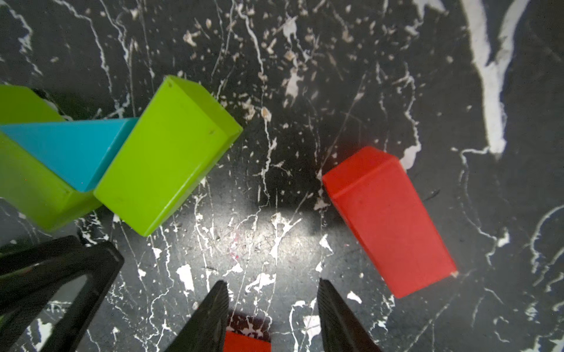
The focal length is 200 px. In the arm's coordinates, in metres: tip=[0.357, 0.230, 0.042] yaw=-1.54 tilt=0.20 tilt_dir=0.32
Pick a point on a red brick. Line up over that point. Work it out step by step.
Red brick: at (388, 219)
Spot straight below the gripper: (279, 251)
Gap right in the image ≈ 0.045 m
Gap up in the image ≈ 0.038 m
Image right, in the arm's axes = (cos(yaw), sin(yaw)) = (cos(-1.54), sin(-1.54)) = (0.031, -1.000)
Image up, in the arm's axes = (-sin(yaw), cos(yaw)) = (1.000, 0.031)
Move = gap right × image right + gap up × image up = 0.045 × (0.031, -1.000) + 0.038 × (1.000, 0.031) = (0.039, -0.044) m
New position = tip + move = (0.357, 0.230) + (0.039, -0.044) = (0.396, 0.186) m
Distance to move = √(0.039² + (-0.044)²) = 0.059 m
Lined up to begin with (within 0.02 m)? 0.059 ≥ 0.02, so no
